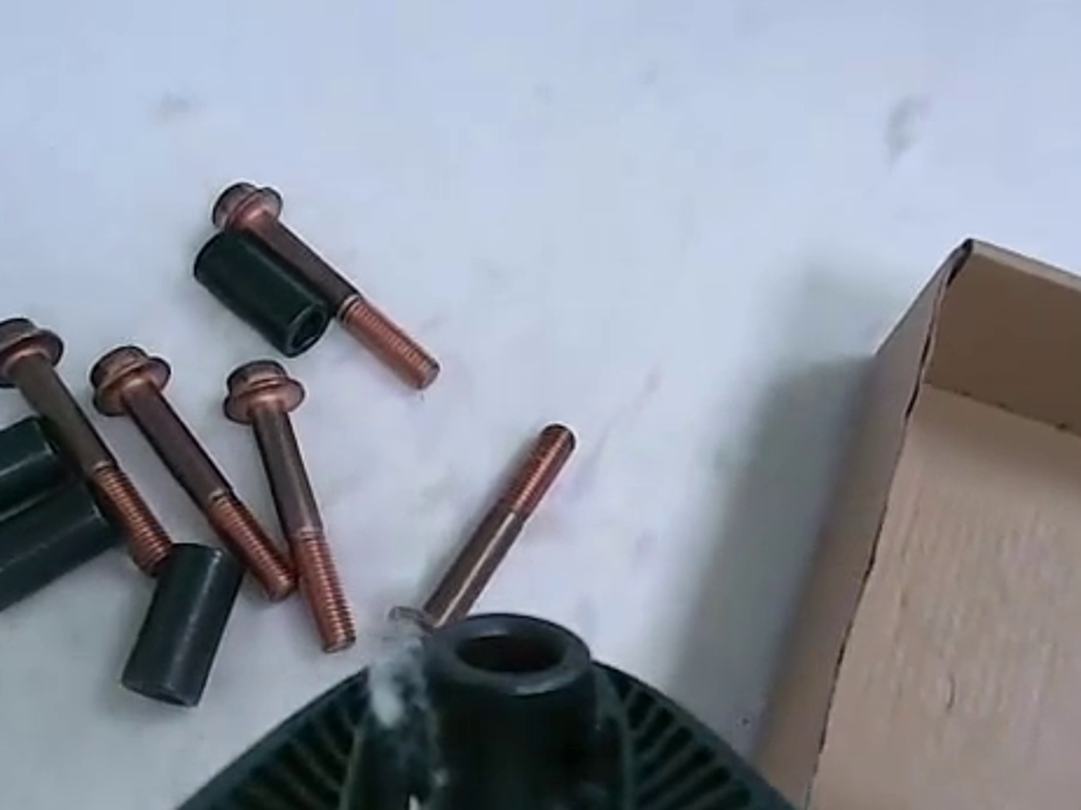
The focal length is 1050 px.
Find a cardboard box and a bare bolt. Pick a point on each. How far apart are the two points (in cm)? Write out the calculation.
Cardboard box: at (1009, 722), depth ≈ 25.7 cm
Bare bolt: at (244, 207), depth ≈ 28.2 cm
Difference across the image ≈ 23.4 cm
Depth difference = 28.2 - 25.7 = 2.5 cm
Distance = sqrt(difference across the image^2 + depth difference^2) = sqrt(23.4^2 + 2.5^2) = 23.5 cm
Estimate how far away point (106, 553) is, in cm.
25.5
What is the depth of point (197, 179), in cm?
30.5
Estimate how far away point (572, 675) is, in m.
0.12
